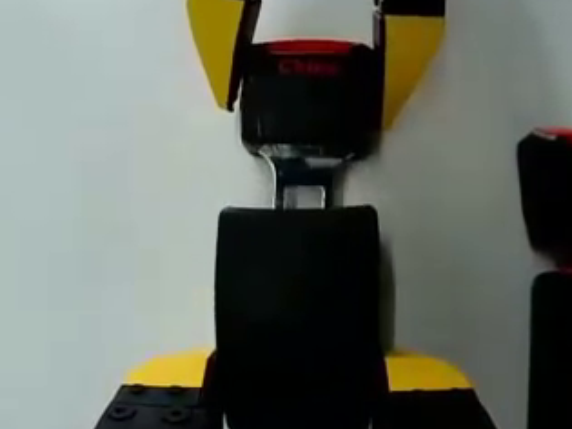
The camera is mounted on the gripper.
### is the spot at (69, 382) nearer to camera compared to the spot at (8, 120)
yes

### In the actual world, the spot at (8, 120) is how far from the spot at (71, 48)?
approximately 5.6 cm

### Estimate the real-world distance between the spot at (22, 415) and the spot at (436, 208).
approximately 20.4 cm

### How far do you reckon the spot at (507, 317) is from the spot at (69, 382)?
approximately 17.6 cm

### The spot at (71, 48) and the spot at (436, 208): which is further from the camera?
the spot at (71, 48)

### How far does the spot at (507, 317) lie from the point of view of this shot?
approximately 12.4 cm

